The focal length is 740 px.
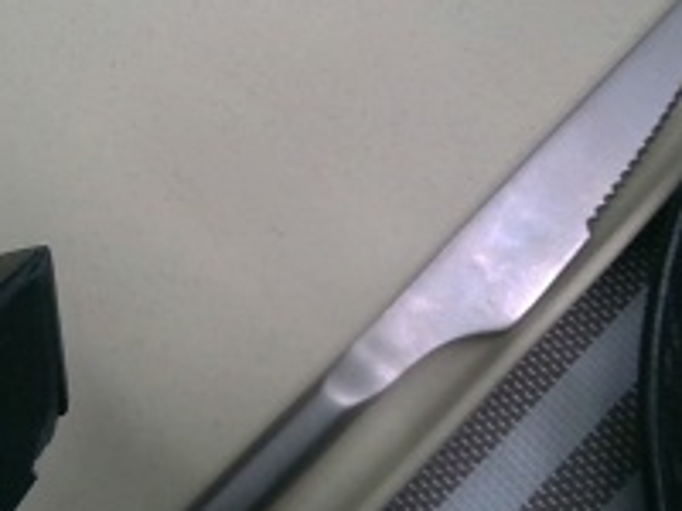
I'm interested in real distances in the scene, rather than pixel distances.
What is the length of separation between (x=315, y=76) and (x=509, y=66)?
1.71 inches

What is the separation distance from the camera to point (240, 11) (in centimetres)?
17.0

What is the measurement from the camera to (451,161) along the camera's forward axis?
161mm

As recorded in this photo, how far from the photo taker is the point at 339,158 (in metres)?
0.16

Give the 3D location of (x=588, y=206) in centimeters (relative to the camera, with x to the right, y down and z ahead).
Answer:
(5.1, -1.0, 15.4)

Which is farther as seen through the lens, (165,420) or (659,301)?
(165,420)

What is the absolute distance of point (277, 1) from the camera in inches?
6.71

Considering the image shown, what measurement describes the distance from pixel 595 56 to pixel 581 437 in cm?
8.3

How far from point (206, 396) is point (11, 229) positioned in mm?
58

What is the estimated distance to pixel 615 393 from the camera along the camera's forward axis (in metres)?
0.15

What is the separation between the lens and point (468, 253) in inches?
6.06

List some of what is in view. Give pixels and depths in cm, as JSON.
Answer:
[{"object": "knife", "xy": [502, 246], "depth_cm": 15.3}]

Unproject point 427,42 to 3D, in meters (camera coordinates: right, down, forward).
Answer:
(0.020, -0.048, 0.166)

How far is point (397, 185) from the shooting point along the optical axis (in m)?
0.16

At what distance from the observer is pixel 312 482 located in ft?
0.49

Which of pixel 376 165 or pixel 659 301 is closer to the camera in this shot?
pixel 659 301

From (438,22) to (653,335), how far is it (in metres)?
0.08
